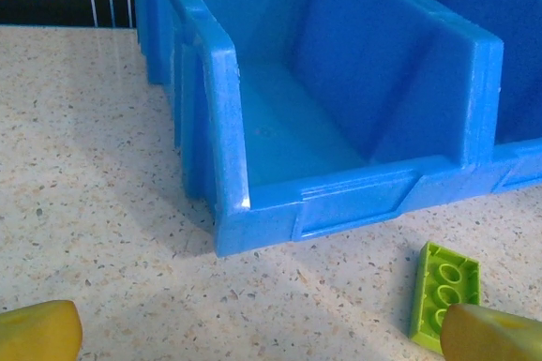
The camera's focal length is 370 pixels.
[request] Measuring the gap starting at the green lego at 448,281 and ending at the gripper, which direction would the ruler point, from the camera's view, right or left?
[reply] left
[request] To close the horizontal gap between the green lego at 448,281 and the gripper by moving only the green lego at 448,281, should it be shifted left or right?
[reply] left
